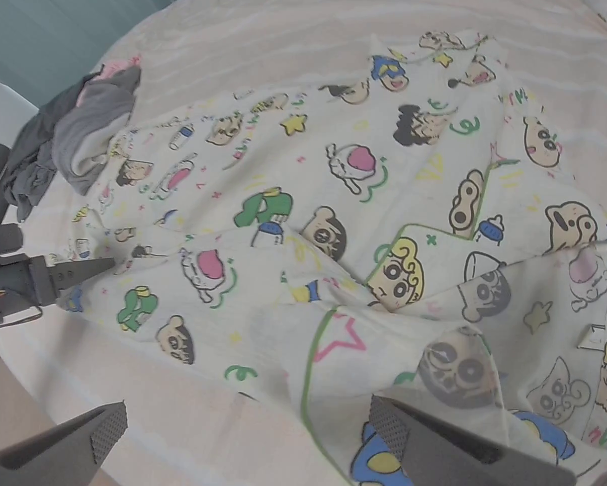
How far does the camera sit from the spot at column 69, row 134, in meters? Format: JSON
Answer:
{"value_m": 0.320}
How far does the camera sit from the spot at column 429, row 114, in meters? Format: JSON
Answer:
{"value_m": 0.207}
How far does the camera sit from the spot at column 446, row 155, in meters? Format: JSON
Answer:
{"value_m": 0.167}
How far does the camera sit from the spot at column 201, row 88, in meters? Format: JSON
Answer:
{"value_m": 0.346}
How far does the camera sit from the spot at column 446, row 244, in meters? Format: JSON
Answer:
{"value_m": 0.163}
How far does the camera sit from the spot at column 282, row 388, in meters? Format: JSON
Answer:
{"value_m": 0.141}
